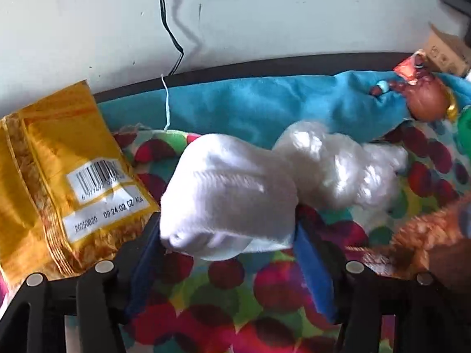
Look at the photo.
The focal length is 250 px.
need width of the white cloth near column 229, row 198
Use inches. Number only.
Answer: 2.2
